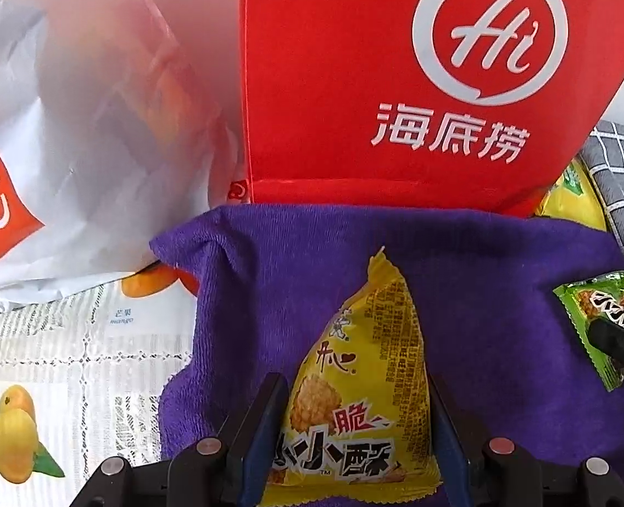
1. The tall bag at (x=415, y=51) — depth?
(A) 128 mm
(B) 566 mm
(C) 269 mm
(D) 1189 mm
A
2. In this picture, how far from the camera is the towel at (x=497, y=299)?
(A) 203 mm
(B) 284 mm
A
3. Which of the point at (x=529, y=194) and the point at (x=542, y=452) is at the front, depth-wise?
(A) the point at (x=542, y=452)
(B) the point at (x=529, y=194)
A
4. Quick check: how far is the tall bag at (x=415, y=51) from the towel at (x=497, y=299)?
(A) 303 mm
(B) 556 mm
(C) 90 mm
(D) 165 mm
D
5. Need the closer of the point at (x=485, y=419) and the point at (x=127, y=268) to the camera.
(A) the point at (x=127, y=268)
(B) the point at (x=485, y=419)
B
